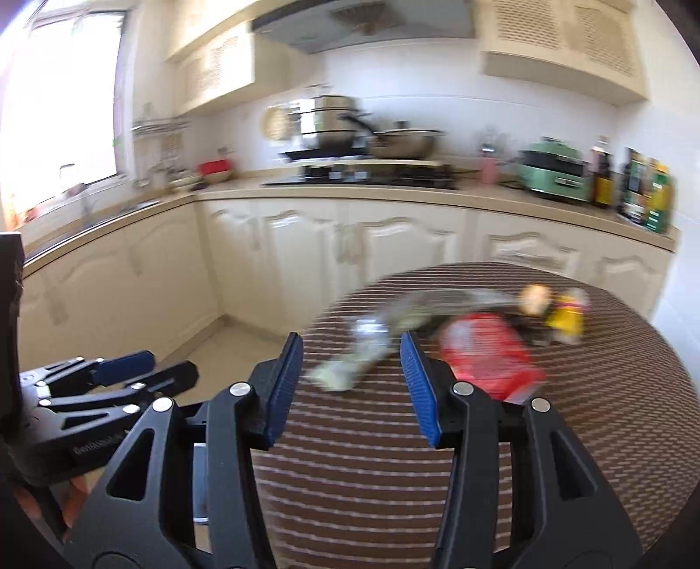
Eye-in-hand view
Comparing the point at [285, 250] with the point at [190, 384], the nearer to the camera is the point at [190, 384].
The point at [576, 204] lies at roughly 25.7 inches from the camera.
The camera is separated from the point at [182, 378] by 4.7 inches.
The vector from the point at [190, 384] to the point at [576, 204] has a length of 40.8 inches.
From the look of it, the point at [152, 206] is 36.9 inches from the camera.
